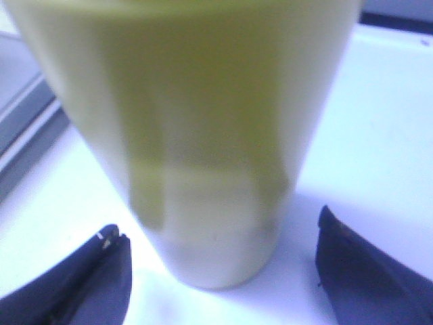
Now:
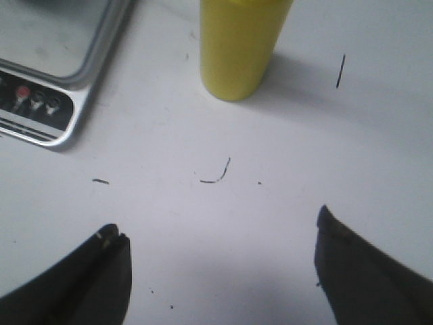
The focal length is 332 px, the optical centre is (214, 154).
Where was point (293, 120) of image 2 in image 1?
out of view
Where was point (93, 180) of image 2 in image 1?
out of view
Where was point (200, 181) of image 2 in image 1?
out of view
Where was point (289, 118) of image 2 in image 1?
out of view
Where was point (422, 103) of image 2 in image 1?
out of view
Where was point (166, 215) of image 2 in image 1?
out of view
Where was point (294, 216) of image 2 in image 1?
out of view
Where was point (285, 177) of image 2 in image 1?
out of view
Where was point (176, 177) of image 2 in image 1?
out of view
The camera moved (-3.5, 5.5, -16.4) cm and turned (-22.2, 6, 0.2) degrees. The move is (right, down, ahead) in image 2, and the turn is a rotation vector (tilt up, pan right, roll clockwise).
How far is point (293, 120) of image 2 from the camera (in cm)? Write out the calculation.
Match in image 1: out of view, so can't triangulate
Depth by eye ≈ 33.2 cm
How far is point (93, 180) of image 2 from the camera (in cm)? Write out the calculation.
Match in image 1: out of view, so can't triangulate
Depth by eye ≈ 30.7 cm
